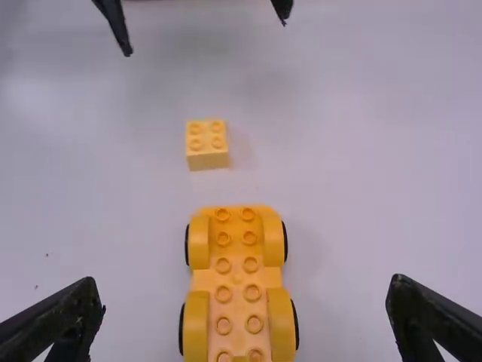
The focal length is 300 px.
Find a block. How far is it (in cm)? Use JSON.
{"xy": [206, 141], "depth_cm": 22.5}
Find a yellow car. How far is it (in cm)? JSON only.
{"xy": [238, 312], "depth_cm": 15.7}
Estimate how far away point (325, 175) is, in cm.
23.5
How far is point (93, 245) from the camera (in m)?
0.20
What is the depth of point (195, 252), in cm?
16.7
